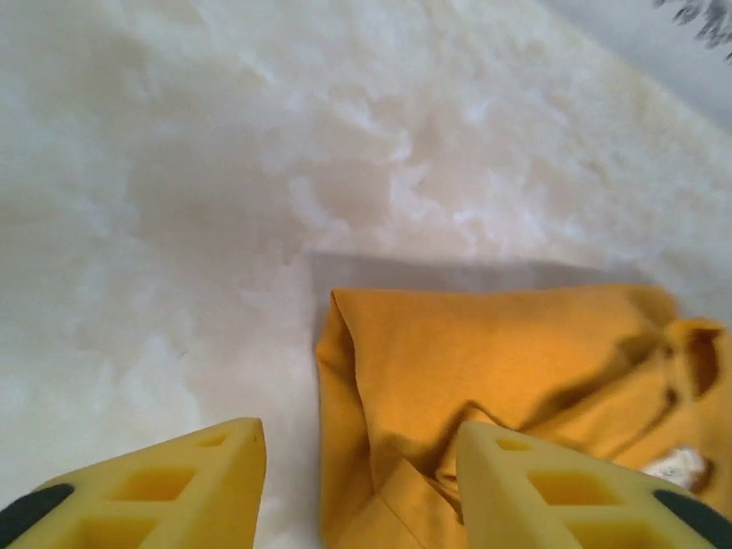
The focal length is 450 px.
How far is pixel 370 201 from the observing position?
0.696 ft

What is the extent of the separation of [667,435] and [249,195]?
0.650 ft

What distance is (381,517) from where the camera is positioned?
14.5 centimetres

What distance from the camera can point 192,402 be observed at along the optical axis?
6.31 inches

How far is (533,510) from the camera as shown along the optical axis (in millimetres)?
60

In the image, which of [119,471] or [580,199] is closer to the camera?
[119,471]

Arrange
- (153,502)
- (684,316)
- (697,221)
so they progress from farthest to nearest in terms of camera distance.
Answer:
1. (697,221)
2. (684,316)
3. (153,502)

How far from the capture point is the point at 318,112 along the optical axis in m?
0.212

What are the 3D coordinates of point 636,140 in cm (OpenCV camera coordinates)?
(20.0, -9.9, 31.9)

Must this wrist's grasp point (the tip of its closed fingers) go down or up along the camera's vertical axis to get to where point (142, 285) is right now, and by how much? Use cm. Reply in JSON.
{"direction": "up", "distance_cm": 3.2}

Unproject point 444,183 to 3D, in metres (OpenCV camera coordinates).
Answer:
(0.045, -0.049, 0.234)

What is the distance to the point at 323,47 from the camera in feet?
0.730

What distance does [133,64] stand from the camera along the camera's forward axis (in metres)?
0.181

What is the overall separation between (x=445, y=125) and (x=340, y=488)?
0.614ft

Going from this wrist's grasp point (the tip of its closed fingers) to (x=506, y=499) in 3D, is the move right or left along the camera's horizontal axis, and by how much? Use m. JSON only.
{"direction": "right", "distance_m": 0.021}

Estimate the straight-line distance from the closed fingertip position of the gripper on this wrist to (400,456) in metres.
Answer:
0.067

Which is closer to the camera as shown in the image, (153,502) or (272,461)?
(153,502)

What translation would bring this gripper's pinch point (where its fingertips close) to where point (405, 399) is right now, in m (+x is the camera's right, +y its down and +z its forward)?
(0.016, 0.009, 0.067)

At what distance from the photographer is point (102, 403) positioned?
149 millimetres

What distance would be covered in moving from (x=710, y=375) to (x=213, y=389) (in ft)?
0.736

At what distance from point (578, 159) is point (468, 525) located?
0.262 meters

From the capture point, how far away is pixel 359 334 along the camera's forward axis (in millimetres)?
168

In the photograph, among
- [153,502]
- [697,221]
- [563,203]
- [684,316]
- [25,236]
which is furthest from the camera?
[697,221]

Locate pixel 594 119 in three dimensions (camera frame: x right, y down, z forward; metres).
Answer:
(0.161, -0.108, 0.304)

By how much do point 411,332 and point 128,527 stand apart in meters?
0.122

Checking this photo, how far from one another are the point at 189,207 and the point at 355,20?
0.139 m
